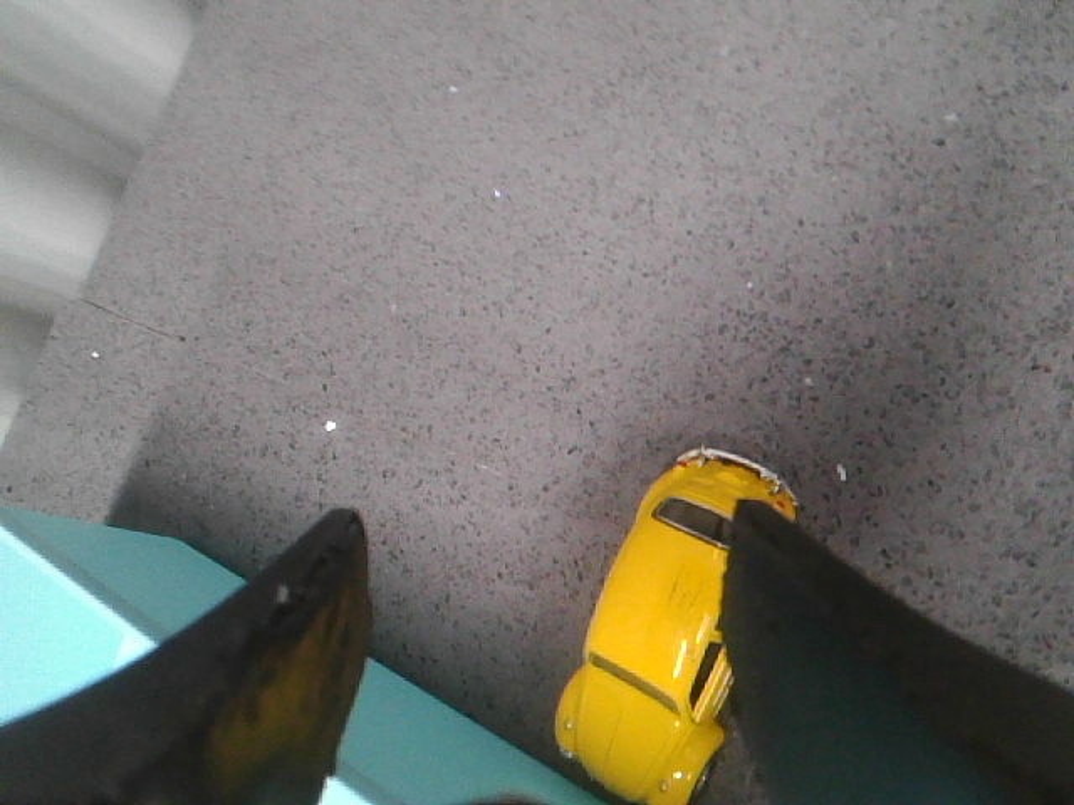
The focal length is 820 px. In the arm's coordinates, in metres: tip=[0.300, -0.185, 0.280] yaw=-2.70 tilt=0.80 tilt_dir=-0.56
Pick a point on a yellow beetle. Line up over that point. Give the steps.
Yellow beetle: pixel (643, 700)
Going straight down, the gripper lands at: (779, 620)
Error right in the picture: about -0.033 m
Error up in the picture: about -0.022 m
Picture right, in the arm's axes = (cos(yaw), sin(yaw)) = (cos(-2.70), sin(-2.70)) = (-0.904, -0.427)
Picture up, in the arm's axes = (-sin(yaw), cos(yaw)) = (0.427, -0.904)
Move = error right * picture right + error up * picture up = -0.033 * (-0.904, -0.427) + (-0.022) * (0.427, -0.904) = (0.020, 0.034) m
Goal = tip + move = (0.300, -0.185) + (0.020, 0.034) = (0.320, -0.151) m
Distance to move = sqrt(0.020^2 + 0.034^2) = 0.039 m
Lined up to begin with (within 0.02 m)? 0.039 >= 0.02, so no
